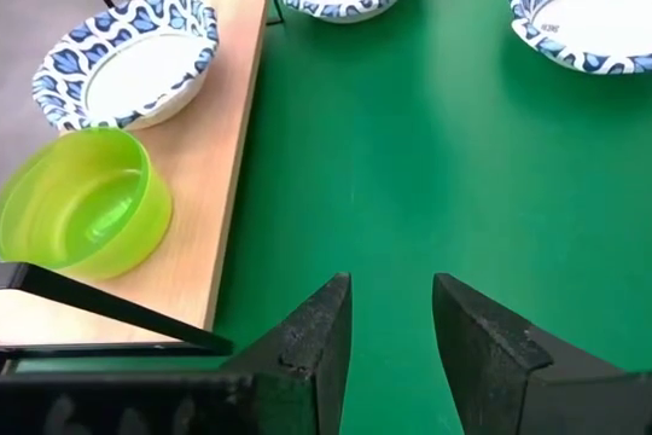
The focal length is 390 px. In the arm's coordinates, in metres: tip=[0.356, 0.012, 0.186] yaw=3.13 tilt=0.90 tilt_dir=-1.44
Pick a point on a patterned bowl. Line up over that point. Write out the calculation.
Patterned bowl: at (121, 71)
Going straight down, the gripper lands at: (419, 388)
Offset right in the image: about -0.278 m
Offset up in the image: about 0.298 m
Image right, in the arm's axes = (cos(yaw), sin(yaw)) = (cos(3.13), sin(3.13)) = (-1.000, 0.012)
Image up, in the arm's axes = (-sin(yaw), cos(yaw)) = (-0.012, -1.000)
Move = offset right * image right + offset up * image up = -0.278 * (-1.000, 0.012) + 0.298 * (-0.012, -1.000) = (0.274, -0.301) m
Goal = tip + move = (0.356, 0.012) + (0.274, -0.301) = (0.630, -0.289) m
Distance to move = sqrt(0.274^2 + (-0.301)^2) = 0.407 m
Lined up already (within 0.02 m)? 0.407 >= 0.02, so no
